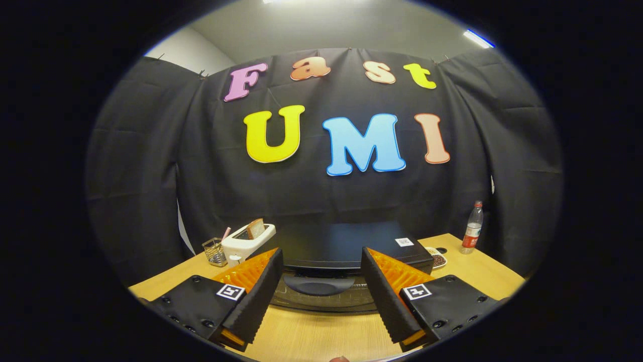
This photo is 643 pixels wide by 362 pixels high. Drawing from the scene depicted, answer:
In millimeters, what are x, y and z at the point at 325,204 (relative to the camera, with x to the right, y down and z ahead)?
(-4, 98, 675)

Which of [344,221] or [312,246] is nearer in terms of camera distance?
[312,246]

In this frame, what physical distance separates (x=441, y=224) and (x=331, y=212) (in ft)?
1.88

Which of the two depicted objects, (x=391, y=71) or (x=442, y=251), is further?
(x=391, y=71)

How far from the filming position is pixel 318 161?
67.6 cm

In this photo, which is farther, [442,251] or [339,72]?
[339,72]

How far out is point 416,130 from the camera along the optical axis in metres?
0.65

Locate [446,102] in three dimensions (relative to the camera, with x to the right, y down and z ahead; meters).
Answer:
(0.710, -0.547, 0.618)

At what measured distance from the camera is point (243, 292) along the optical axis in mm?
60

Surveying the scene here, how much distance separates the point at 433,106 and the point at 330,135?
62.1 centimetres

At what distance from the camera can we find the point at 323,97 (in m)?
0.68

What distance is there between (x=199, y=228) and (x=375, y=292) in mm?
932

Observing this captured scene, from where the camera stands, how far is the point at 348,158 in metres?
0.67

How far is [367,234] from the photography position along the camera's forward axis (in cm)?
35.4

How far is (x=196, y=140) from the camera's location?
662 millimetres

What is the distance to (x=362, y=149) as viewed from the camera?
0.66 m

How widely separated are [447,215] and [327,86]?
982 millimetres

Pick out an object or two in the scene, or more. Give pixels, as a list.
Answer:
- oven door handle [319, 285]
- wooden table [482, 273]
